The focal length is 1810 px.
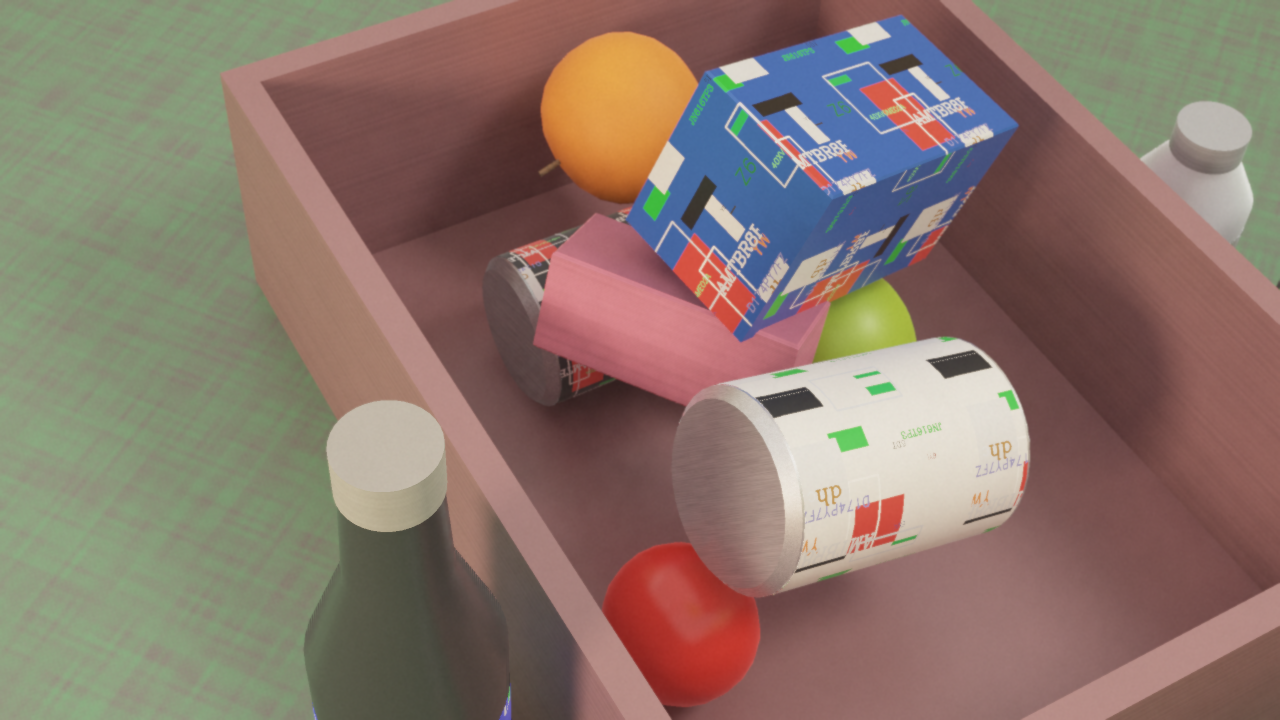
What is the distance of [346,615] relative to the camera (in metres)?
0.500

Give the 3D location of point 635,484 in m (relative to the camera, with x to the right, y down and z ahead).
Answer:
(-0.002, 0.051, 0.743)

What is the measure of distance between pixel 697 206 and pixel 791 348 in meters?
0.061

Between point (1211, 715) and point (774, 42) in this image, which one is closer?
point (1211, 715)

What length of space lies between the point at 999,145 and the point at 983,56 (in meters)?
0.089

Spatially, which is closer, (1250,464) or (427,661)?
(427,661)

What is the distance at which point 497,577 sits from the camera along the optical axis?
61.5 cm

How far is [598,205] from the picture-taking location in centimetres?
85.0

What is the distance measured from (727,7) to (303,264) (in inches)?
9.55

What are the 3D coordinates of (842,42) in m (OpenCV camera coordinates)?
(0.075, -0.118, 0.670)

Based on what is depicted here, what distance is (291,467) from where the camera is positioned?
746 millimetres

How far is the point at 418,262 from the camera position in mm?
821

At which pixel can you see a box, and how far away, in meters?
[816,171], 0.608 meters

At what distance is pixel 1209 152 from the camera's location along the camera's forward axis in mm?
726

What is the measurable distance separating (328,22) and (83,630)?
0.373 metres

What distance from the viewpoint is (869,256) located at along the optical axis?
0.677 metres

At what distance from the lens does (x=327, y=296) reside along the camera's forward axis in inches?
27.34
